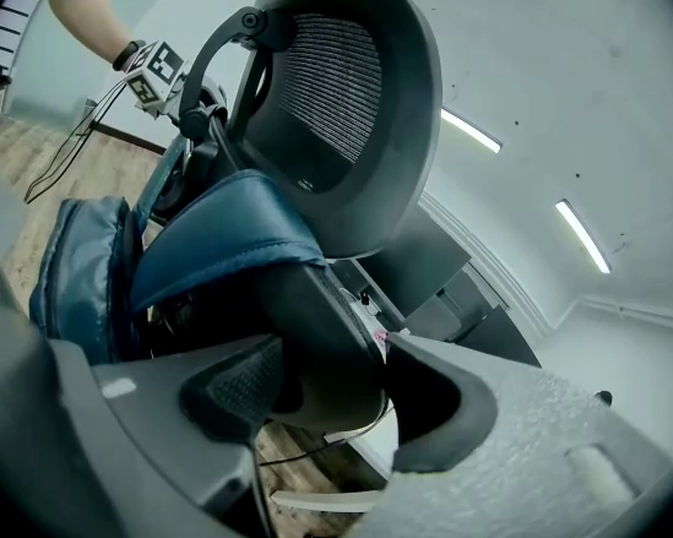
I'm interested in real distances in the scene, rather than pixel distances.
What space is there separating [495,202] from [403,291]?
3.269 metres

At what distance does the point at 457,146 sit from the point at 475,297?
324.0 centimetres

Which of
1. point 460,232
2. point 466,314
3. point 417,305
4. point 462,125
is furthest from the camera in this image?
point 460,232

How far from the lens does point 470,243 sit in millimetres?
2693

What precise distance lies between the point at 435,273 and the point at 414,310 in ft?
0.437

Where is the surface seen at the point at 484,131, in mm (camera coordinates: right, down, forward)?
(1800, -1580, 1497)

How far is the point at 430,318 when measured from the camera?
748 mm

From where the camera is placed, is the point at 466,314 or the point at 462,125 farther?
the point at 462,125

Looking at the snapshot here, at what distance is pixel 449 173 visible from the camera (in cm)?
274.3

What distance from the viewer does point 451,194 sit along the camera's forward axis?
275.4 centimetres

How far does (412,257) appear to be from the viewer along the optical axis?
584 millimetres

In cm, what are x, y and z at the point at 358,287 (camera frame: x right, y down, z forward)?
(8.7, 7.4, 73.4)

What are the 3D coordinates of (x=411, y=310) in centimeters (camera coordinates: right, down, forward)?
(23.4, 13.4, 56.2)

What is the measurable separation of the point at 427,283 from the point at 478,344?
0.585 meters

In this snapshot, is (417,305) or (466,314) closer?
(417,305)

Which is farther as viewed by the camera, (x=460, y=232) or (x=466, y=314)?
(x=460, y=232)

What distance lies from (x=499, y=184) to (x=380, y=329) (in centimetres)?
339.0

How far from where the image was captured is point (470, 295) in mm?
835

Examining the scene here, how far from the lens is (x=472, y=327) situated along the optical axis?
86.6cm

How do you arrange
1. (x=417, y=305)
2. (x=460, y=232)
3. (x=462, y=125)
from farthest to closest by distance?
(x=460, y=232) → (x=462, y=125) → (x=417, y=305)

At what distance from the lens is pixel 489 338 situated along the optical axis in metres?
0.756

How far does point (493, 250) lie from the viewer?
2.539 m

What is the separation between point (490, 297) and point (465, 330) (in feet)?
9.075
